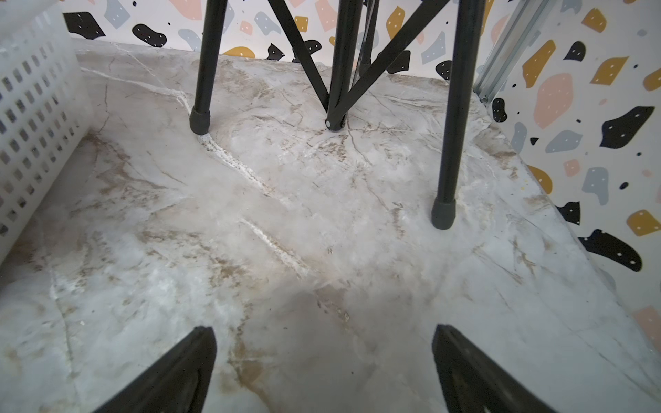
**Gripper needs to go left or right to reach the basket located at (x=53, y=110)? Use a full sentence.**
To center on the basket located at (x=53, y=110), the arm must translate left.

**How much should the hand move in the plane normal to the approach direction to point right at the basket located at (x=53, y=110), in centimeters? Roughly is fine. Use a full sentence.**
The alignment correction needed for the basket located at (x=53, y=110) in the gripper's frame is 21 cm to the left and 7 cm up.

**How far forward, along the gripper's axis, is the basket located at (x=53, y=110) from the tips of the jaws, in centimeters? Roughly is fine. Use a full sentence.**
For the fingertips to be even with the basket located at (x=53, y=110), the arm must advance 12 cm.

